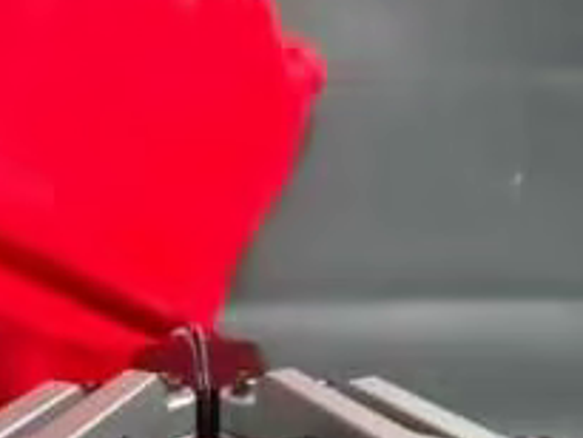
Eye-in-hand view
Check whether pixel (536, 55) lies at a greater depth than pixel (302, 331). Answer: yes
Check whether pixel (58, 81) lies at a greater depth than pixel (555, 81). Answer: no
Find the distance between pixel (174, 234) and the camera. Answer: 30.1 centimeters
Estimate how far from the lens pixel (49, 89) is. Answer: 33.2 centimeters
